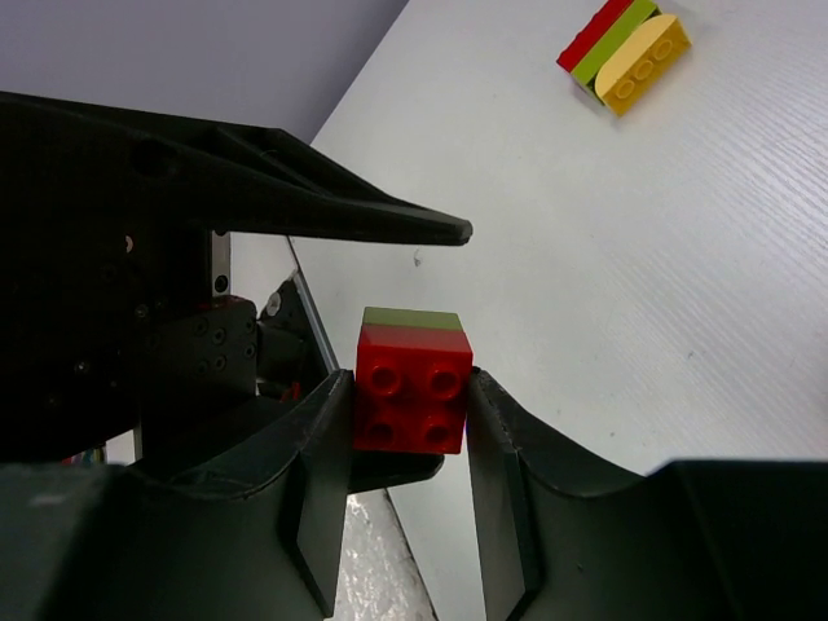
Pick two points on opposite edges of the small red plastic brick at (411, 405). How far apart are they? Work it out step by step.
Actual span ≈ 3.4 cm
Opposite edges: (409, 450), (416, 328)
Span in the image = √((416 − 409)² + (450 − 328)²) = 122 px
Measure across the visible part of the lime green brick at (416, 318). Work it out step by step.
Actual span ≈ 3.0 cm
Opposite edges: (364, 315), (460, 322)
Span in the image = √((460 − 364)² + (322 − 315)²) = 96 px
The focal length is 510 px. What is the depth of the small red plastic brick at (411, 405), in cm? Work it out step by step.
Depth = focal length × actual span ÷ span in the image = 510 × 3.4 ÷ 122 = 14.2 cm
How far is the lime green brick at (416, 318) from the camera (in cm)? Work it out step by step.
Depth = focal length × actual span ÷ span in the image = 510 × 3.0 ÷ 96 = 15.9 cm
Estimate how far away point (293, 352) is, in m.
0.541
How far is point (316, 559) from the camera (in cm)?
8.9
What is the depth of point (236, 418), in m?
0.175
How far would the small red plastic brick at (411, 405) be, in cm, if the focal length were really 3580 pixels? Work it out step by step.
Depth = focal length × actual span ÷ span in the image = 3580 × 3.4 ÷ 122 = 99.8 cm
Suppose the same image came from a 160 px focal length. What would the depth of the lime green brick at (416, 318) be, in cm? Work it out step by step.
Depth = focal length × actual span ÷ span in the image = 160 × 3.0 ÷ 96 = 5.0 cm
